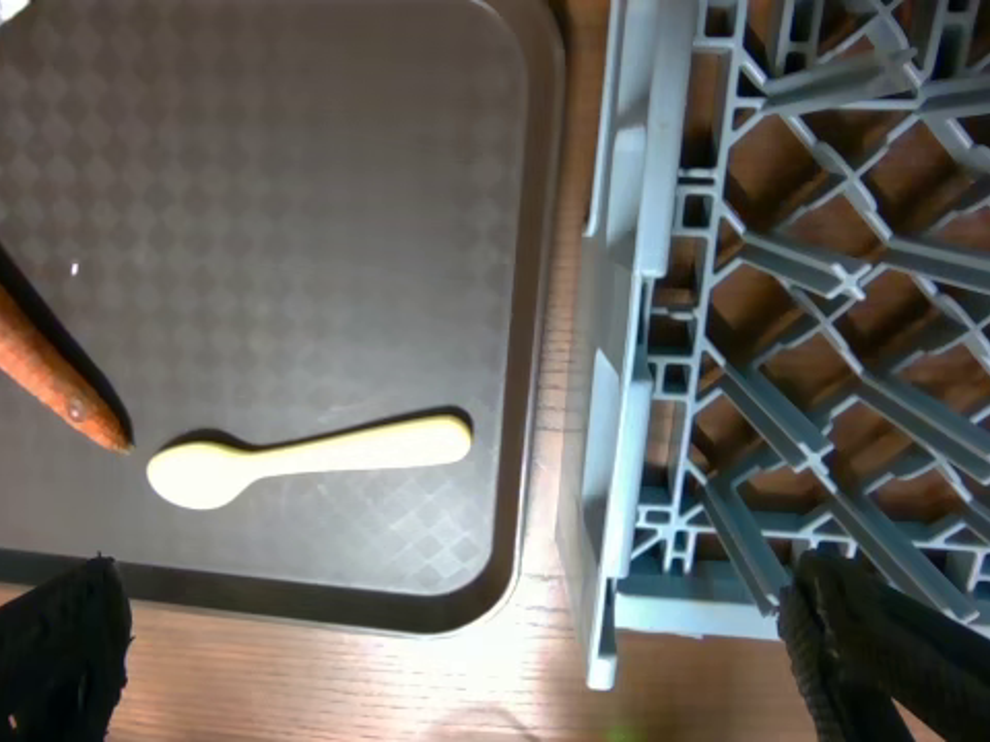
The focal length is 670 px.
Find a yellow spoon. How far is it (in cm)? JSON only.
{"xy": [199, 473], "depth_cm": 32.1}
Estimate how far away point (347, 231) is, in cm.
28.4
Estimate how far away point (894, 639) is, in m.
0.070
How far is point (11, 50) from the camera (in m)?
0.278
